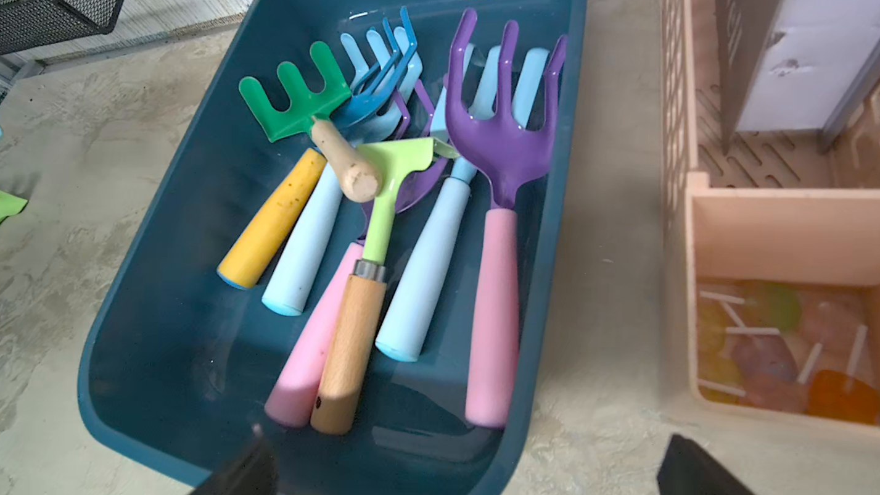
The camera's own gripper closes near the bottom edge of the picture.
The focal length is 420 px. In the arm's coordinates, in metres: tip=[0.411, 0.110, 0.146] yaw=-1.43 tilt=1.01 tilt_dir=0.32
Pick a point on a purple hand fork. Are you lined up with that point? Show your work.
Purple hand fork: at (507, 152)
Where the gripper would land, going straight down: (545, 483)
Error right in the image ≈ -0.004 m
Error up in the image ≈ 0.161 m
Image right, in the arm's axes = (cos(yaw), sin(yaw)) = (cos(-1.43), sin(-1.43)) = (0.140, -0.990)
Image up, in the arm's axes = (-sin(yaw), cos(yaw)) = (0.990, 0.140)
Move = error right · image right + error up · image up = -0.004 · (0.140, -0.990) + 0.161 · (0.990, 0.140) = (0.159, 0.027) m
Target = tip + move = (0.411, 0.110) + (0.159, 0.027) = (0.570, 0.137) m
Distance to move = √(0.159² + 0.027²) = 0.161 m
Lined up (within 0.02 m)? 0.161 ≥ 0.02, so no
